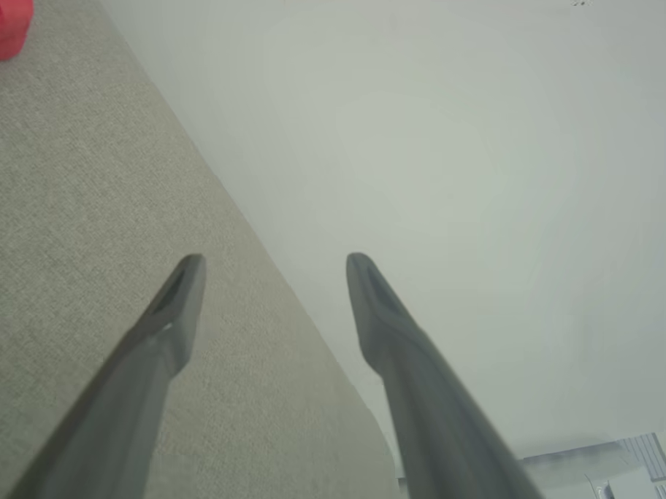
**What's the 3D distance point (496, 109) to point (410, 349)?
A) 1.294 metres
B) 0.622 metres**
B) 0.622 metres

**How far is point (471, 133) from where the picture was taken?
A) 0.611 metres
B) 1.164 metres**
A) 0.611 metres

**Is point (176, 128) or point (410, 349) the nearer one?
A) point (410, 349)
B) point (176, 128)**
A) point (410, 349)

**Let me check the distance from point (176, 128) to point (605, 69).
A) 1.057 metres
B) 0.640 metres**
B) 0.640 metres

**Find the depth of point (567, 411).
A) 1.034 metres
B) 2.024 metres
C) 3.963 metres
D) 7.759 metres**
A) 1.034 metres

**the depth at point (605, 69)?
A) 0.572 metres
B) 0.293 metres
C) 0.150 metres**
A) 0.572 metres

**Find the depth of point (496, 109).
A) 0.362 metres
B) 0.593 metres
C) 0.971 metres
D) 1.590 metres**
B) 0.593 metres

